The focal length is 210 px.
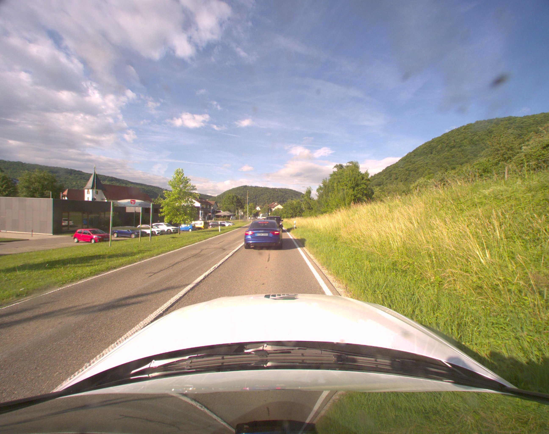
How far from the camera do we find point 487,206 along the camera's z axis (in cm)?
626

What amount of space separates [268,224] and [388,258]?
4865mm

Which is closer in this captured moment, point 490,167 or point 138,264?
point 138,264

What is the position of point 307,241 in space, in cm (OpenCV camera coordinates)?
(161, 138, 1130)

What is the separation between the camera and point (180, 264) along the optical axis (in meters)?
6.65

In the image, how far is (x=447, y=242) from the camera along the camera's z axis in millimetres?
4587

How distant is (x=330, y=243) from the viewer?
966 cm

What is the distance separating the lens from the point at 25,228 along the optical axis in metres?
29.3

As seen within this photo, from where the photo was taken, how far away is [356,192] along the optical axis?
2856 cm

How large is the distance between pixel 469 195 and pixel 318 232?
9.36 metres

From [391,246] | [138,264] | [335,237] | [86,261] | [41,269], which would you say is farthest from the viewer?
[335,237]

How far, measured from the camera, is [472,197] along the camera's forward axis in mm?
7658

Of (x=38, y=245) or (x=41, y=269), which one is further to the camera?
(x=38, y=245)

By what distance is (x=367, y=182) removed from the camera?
33267mm

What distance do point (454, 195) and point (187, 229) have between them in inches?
1556

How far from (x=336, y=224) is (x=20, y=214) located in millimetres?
43842

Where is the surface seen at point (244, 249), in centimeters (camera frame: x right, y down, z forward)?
(-157, 156, 960)

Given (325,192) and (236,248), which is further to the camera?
(325,192)

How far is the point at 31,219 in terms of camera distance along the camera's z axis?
29.1 metres

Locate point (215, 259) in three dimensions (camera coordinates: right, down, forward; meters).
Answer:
(-2.24, 1.52, 7.31)

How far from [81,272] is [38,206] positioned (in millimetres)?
36028

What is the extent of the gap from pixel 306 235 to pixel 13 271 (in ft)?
43.1

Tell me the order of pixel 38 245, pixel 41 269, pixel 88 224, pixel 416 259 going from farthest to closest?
pixel 88 224
pixel 38 245
pixel 41 269
pixel 416 259
